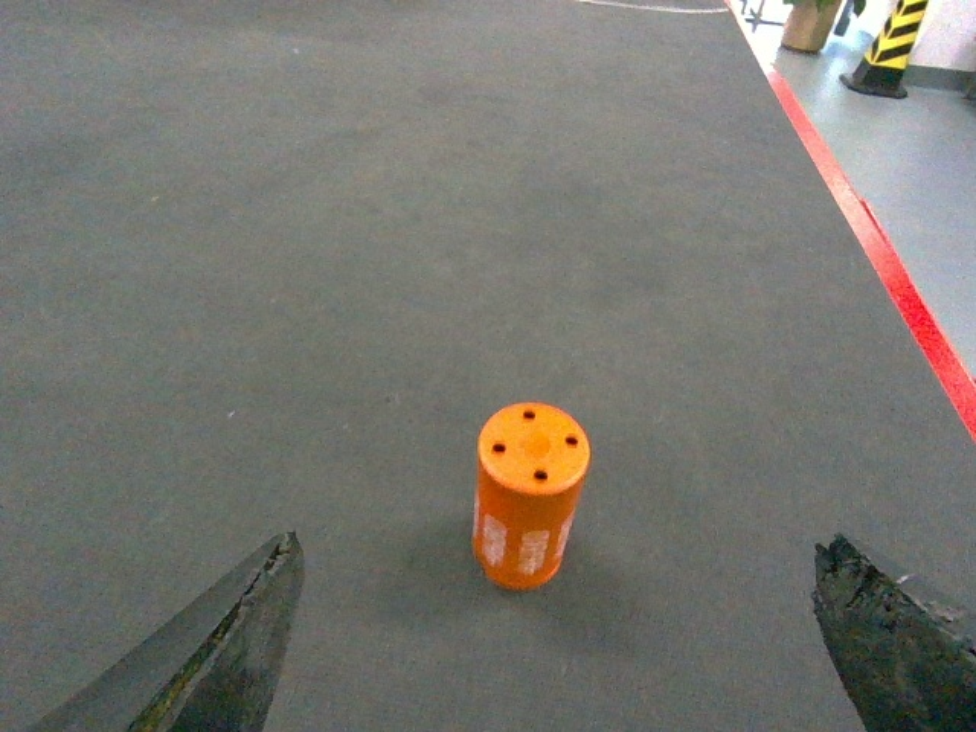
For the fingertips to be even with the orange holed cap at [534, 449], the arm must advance 105 millimeters.
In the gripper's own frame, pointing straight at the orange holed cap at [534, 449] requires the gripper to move down.
